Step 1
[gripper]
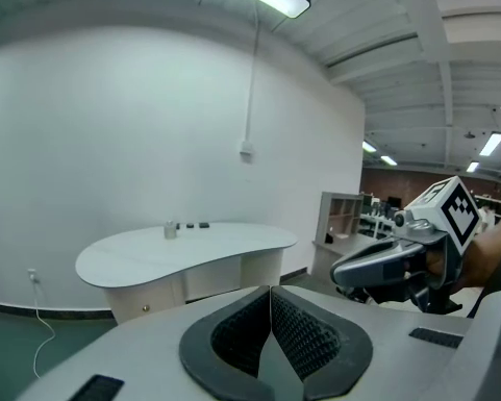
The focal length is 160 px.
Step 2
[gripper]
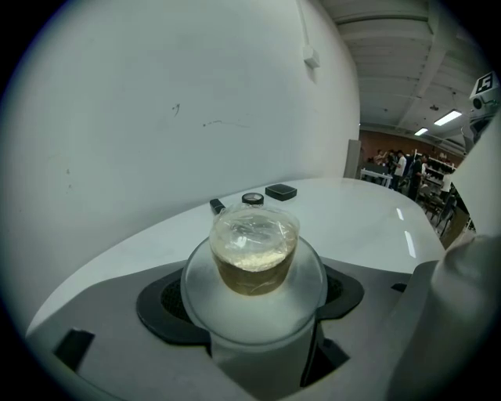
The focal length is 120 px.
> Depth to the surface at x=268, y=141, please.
0.342 m from the camera.
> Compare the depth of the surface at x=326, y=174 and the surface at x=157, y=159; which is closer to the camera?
The surface at x=157, y=159 is nearer the lens.
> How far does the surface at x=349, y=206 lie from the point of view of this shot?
The camera is 0.219 m from the surface at x=349, y=206.
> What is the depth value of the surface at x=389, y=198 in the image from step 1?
I'd say 4.359 m.
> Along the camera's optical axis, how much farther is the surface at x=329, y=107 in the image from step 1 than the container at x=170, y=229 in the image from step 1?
Something like 0.777 m.
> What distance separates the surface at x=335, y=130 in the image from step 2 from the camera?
Somewhere near 0.668 m.
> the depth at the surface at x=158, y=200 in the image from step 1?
Maybe 0.997 m.
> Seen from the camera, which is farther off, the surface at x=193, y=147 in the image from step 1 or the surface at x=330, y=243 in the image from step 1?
The surface at x=330, y=243 in the image from step 1, it's more distant.
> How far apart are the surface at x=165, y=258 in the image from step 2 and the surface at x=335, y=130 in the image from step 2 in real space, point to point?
It's about 1.052 m.
